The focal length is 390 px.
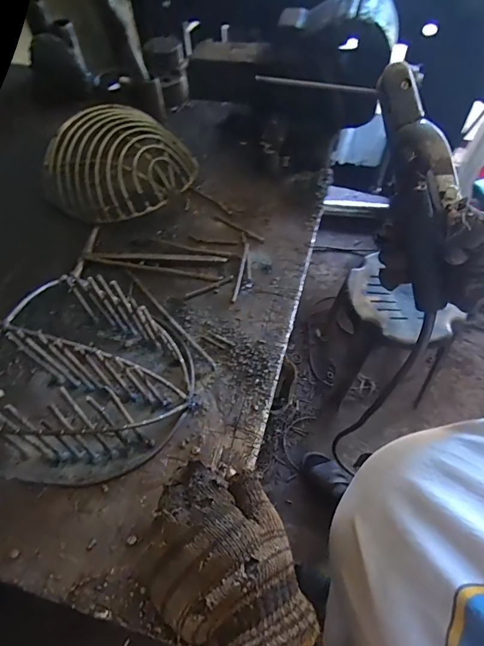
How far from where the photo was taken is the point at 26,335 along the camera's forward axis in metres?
0.390

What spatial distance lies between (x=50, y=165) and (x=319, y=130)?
17.67 inches

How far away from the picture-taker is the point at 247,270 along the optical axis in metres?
0.566

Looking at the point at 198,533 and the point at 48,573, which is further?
the point at 48,573

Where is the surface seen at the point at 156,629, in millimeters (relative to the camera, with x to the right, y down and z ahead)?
(-73, 260, 334)

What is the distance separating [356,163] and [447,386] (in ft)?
2.847

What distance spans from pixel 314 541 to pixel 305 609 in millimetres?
937

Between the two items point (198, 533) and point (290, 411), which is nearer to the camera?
point (198, 533)

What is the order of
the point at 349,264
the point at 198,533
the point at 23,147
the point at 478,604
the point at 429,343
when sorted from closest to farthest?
the point at 478,604 → the point at 198,533 → the point at 23,147 → the point at 429,343 → the point at 349,264

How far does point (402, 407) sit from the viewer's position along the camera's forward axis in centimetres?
133.9

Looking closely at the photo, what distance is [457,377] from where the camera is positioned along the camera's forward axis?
138.2 centimetres

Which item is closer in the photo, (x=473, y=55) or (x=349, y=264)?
(x=473, y=55)

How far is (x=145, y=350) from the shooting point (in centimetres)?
50.9

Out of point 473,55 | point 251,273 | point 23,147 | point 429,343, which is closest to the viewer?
point 251,273

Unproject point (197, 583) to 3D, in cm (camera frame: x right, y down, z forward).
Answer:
(-3.5, 20.2, 30.6)

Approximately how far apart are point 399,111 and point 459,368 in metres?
1.315

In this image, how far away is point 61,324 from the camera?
54.5 centimetres

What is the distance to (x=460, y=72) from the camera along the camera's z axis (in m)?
1.288

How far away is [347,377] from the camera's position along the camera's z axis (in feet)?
4.608

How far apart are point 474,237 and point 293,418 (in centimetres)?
107.3

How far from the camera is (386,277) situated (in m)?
0.424

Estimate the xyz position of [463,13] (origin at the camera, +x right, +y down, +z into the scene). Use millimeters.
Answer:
(604, -842, 1073)

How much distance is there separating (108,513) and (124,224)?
1.353ft
